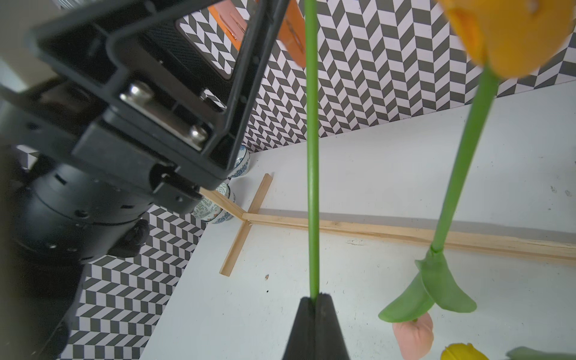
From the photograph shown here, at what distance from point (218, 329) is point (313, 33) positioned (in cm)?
51.0

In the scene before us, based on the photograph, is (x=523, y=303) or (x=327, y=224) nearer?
(x=523, y=303)

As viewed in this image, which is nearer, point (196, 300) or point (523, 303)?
point (523, 303)

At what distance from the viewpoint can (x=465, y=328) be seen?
0.24m

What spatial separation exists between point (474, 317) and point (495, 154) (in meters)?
0.23

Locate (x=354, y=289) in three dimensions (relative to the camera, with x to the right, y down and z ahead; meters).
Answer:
(0.083, 0.151, 0.321)

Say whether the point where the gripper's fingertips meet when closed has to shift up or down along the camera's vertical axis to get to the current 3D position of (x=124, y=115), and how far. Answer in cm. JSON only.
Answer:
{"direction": "up", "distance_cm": 7.4}

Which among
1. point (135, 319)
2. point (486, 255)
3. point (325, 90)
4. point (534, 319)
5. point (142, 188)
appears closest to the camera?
point (142, 188)

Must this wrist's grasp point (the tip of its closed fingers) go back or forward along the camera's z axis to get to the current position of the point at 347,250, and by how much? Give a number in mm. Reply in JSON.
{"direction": "forward", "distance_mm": 264}

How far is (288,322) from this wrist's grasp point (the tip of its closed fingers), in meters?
0.30

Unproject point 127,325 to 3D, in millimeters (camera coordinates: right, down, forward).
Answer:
(-466, 340, 532)

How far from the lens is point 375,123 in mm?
493

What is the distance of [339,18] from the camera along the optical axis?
34.8cm

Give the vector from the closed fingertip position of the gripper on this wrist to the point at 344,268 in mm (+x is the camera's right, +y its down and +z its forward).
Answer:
(72, 78, 251)

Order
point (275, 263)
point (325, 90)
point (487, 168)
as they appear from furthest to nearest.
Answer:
point (325, 90)
point (275, 263)
point (487, 168)

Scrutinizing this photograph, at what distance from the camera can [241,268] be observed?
1.543 ft

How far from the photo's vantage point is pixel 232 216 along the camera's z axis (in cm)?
59.4

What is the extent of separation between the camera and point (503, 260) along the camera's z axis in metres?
0.25

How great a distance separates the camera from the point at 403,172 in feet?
1.27

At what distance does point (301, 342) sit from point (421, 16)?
43.1 cm

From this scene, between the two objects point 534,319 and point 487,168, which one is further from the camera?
point 487,168

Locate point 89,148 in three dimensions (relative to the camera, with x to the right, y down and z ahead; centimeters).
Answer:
(-7.6, -1.3, 7.2)

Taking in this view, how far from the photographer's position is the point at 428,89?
394 mm

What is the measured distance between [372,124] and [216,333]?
56.1cm

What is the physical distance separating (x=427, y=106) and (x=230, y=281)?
1.848 feet

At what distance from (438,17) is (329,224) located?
13.76 inches

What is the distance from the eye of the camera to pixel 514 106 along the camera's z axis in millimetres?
342
